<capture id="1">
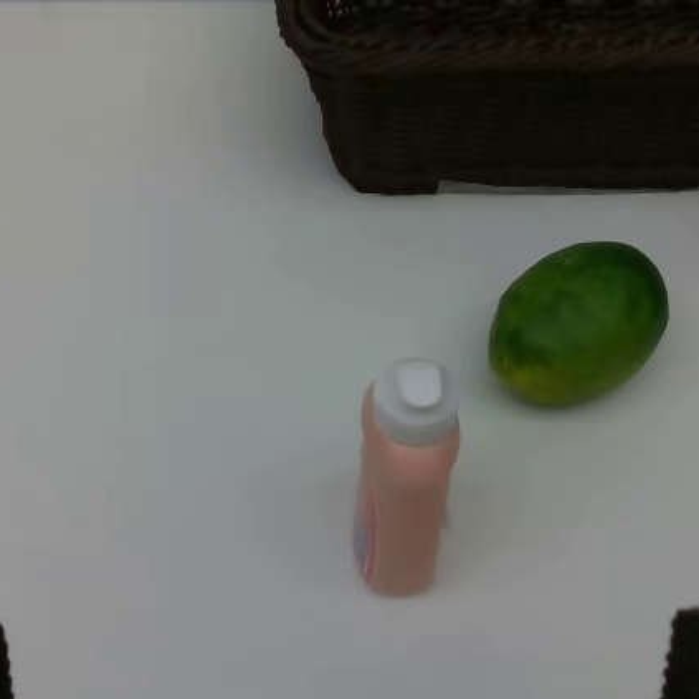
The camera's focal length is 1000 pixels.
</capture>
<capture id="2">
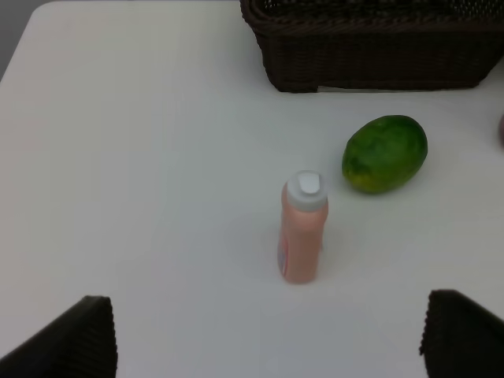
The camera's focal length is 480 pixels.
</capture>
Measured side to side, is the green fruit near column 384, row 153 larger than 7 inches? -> No
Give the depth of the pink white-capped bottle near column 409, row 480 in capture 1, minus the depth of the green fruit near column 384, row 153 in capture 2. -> -3.1 inches
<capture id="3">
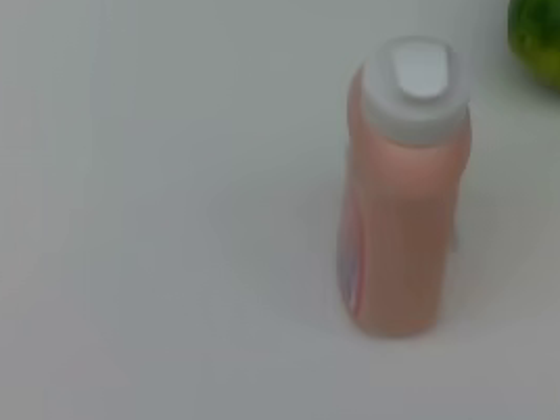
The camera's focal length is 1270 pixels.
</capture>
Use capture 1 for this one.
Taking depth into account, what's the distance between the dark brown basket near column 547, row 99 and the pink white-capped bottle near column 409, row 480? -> ~9.4 inches
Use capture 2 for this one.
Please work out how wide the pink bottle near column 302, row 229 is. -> ~1.2 inches
